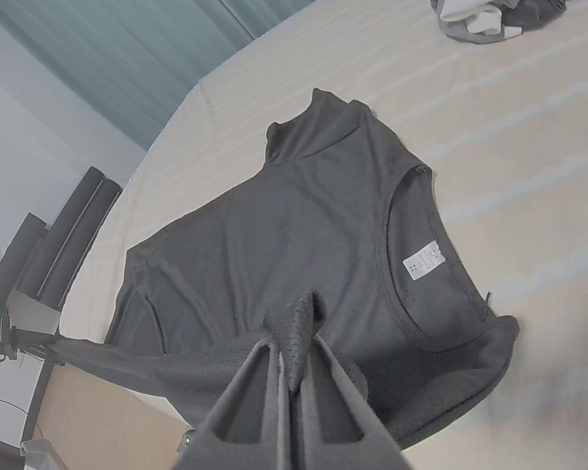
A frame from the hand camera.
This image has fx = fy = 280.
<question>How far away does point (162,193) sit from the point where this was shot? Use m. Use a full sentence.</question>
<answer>Relative to the camera, point (162,193) sits at a depth of 0.683 metres.</answer>
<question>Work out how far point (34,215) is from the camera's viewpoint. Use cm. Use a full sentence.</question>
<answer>From the viewpoint of this photo, point (34,215) is 164.0 centimetres away.</answer>
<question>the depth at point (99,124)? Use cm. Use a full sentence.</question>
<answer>Point (99,124) sits 201.4 centimetres from the camera.</answer>
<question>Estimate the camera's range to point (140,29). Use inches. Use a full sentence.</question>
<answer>The estimated depth of point (140,29) from the camera is 52.3 inches.</answer>
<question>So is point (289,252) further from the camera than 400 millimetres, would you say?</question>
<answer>Nope</answer>
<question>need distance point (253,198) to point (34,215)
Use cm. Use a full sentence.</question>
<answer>The vector from point (253,198) to point (34,215) has a length of 232.2 centimetres.</answer>
